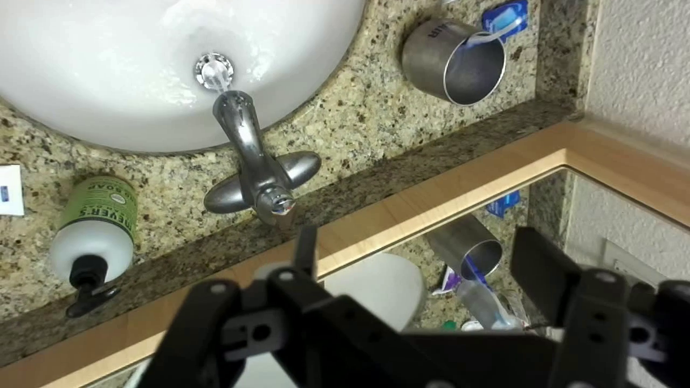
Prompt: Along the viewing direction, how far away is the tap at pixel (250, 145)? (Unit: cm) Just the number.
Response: 41.9

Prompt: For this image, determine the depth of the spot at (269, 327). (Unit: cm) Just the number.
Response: 11.4

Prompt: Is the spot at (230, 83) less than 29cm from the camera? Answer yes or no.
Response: No.

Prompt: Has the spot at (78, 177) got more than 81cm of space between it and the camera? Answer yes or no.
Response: No.

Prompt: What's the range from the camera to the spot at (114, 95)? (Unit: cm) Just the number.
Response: 42.9

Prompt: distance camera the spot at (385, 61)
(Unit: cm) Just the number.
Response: 49.6

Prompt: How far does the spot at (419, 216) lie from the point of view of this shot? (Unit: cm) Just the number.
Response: 48.8

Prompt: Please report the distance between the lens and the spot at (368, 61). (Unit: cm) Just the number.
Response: 48.9

